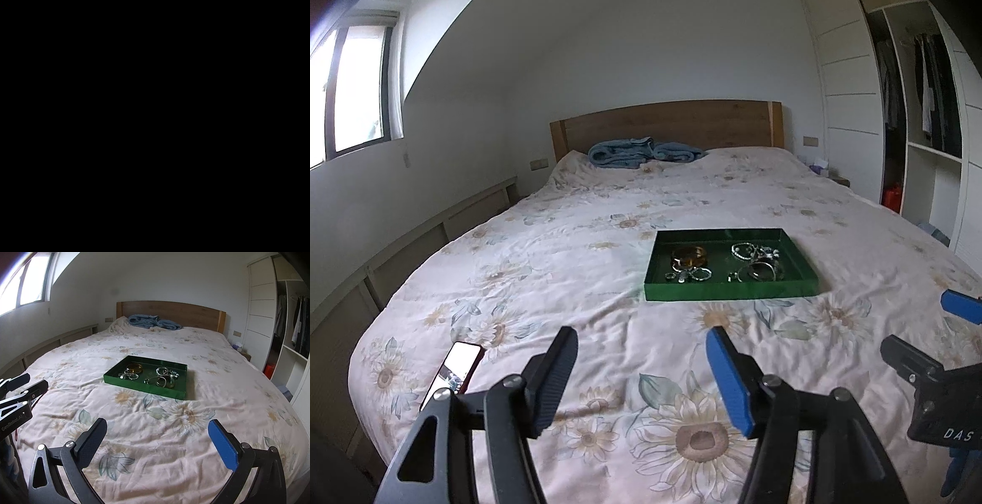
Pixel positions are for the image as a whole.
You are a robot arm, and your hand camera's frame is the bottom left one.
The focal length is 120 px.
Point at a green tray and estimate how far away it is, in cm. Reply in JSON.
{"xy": [143, 386], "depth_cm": 39.1}
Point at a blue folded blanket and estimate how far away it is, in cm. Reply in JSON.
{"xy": [153, 322], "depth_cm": 149.7}
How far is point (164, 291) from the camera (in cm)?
152.3
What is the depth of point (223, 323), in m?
1.592
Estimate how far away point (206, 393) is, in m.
0.411
